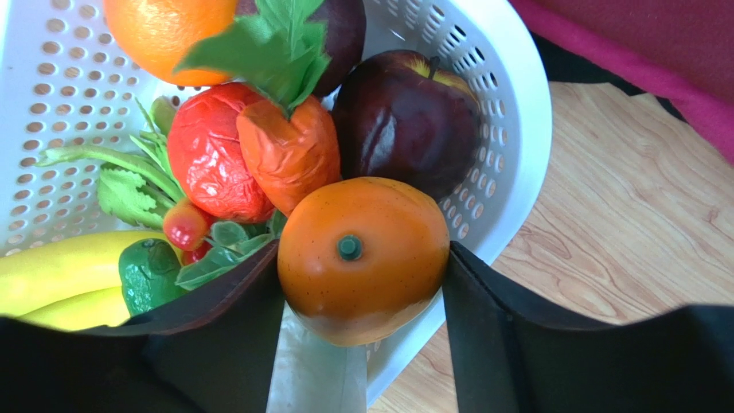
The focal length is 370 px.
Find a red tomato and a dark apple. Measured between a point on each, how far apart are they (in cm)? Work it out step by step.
Red tomato: at (206, 155), depth ≈ 18.3 cm
Dark apple: at (405, 121), depth ≈ 15.4 cm
Difference across the image ≈ 9.6 cm
Depth difference = 18.3 - 15.4 = 2.9 cm
Total distance = √(difference across the image² + depth difference²) = √(9.6² + 2.9²) = 10.0 cm
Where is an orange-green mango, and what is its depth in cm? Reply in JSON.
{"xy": [370, 284], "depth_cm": 10.9}
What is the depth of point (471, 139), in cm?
16.5
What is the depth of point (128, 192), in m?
0.248
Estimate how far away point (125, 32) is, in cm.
16.6
